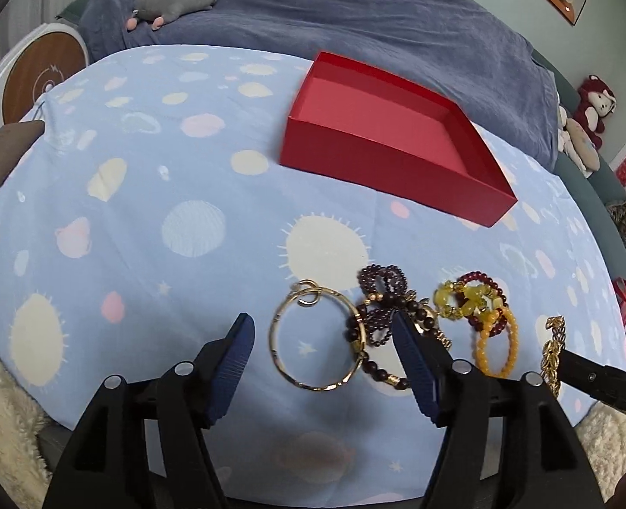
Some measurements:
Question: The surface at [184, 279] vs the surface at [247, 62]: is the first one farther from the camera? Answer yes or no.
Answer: no

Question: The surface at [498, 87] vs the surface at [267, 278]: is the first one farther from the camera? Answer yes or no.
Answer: yes

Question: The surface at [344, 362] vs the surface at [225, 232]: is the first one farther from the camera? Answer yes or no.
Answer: no

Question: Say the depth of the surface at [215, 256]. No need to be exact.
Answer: 16 cm

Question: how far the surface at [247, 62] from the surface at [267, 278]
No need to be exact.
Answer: 38 cm

